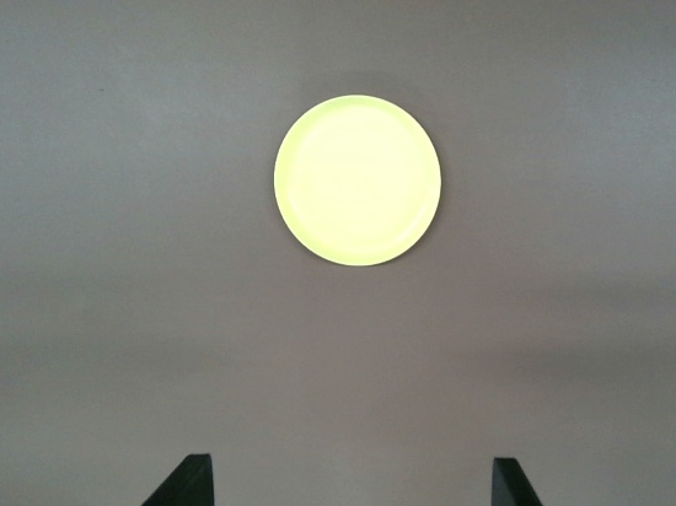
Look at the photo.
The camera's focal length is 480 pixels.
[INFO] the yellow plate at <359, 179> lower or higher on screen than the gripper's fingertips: higher
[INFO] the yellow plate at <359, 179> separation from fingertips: 423 mm
